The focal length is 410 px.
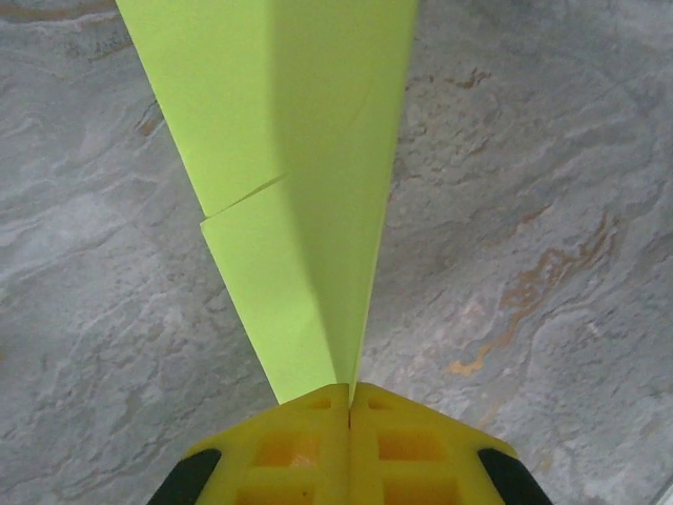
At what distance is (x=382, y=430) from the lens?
70 millimetres

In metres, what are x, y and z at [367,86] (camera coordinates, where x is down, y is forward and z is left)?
(-0.046, 0.113, -0.007)

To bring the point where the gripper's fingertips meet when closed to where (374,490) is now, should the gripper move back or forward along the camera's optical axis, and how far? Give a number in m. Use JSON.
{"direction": "back", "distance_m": 0.039}

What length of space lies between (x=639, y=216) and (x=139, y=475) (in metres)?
0.17

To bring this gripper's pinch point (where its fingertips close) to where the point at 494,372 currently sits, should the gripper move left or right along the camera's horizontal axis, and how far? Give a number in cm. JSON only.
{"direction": "right", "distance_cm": 4.6}

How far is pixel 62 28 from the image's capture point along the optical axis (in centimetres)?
10.5

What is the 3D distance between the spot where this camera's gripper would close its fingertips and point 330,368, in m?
0.02

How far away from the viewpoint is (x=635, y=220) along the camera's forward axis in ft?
0.46

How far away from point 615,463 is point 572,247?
74 millimetres

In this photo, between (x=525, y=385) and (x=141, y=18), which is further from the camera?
(x=525, y=385)

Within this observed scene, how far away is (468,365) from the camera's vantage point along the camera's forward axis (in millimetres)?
126

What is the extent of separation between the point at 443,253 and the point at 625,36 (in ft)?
0.34

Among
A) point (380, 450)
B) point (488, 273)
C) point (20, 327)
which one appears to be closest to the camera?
point (380, 450)

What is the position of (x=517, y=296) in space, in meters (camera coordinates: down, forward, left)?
(0.014, 0.131, -0.056)

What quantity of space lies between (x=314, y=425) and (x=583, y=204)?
11.7 cm

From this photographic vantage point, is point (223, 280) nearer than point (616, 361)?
Yes

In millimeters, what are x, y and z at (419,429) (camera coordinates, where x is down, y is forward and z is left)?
(30, 70, -13)

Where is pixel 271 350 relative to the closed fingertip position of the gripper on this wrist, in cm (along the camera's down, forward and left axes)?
(-0.9, 1.8, 2.0)

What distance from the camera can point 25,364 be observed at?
0.333 ft

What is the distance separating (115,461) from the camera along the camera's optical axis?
10.5 cm

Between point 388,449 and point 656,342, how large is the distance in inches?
4.83

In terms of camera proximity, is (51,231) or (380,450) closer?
(380,450)

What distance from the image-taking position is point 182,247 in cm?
11.0

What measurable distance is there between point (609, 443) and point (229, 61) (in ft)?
0.55

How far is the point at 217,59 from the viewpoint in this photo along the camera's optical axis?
0.11 m

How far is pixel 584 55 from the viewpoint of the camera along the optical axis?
0.14m

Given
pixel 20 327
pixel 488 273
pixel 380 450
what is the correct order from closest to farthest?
pixel 380 450 < pixel 20 327 < pixel 488 273
